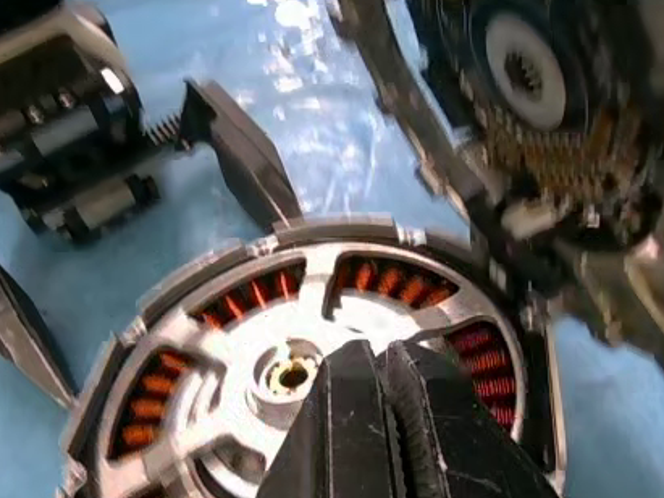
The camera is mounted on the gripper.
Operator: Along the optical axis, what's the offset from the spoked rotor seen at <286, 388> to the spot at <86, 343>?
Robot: 7.0 centimeters
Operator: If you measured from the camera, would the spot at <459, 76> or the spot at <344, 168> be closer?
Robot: the spot at <459, 76>
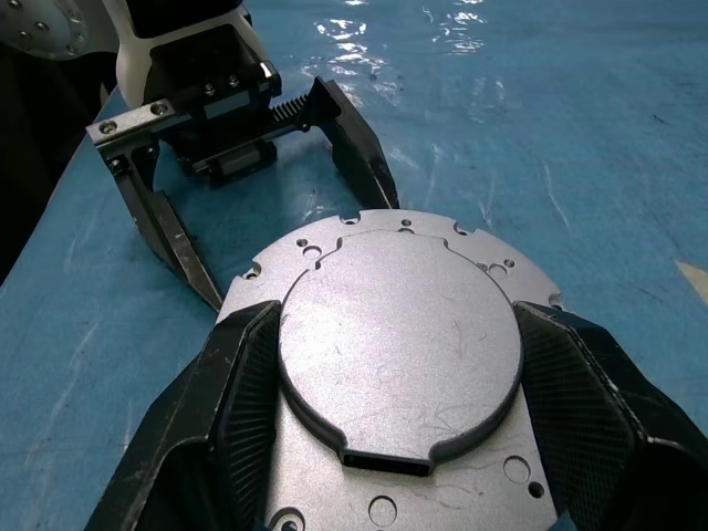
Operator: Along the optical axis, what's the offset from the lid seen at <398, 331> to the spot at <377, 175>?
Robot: 7.9 centimeters
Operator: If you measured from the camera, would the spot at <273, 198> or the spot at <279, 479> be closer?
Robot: the spot at <279, 479>
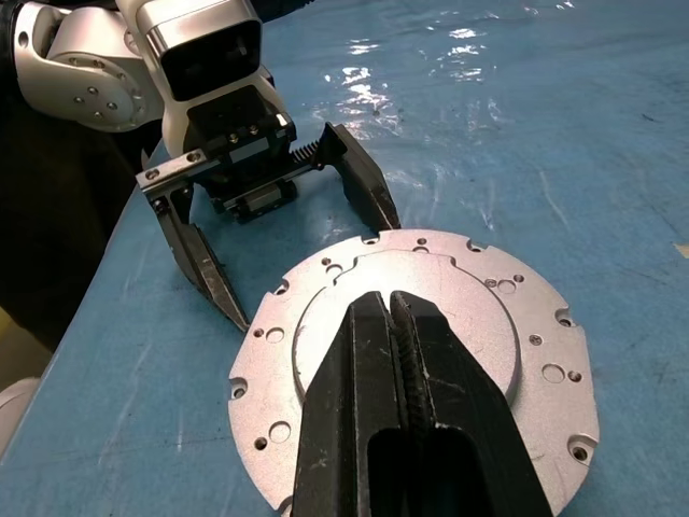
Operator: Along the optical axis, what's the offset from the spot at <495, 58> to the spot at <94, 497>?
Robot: -19.6 centimeters
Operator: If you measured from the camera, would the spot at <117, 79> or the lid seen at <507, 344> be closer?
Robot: the lid seen at <507, 344>
